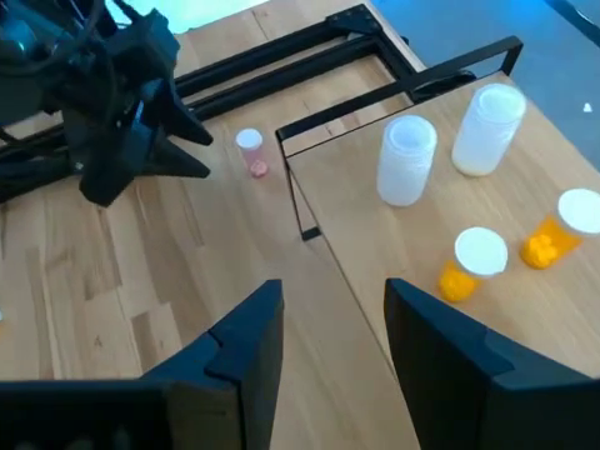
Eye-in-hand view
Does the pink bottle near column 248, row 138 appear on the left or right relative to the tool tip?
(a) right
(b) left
(b) left
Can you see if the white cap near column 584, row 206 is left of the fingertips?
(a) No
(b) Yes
(a) No
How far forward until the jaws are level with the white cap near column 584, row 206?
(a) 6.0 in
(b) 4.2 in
(b) 4.2 in
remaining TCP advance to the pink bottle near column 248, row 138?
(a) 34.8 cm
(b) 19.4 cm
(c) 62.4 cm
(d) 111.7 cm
(a) 34.8 cm
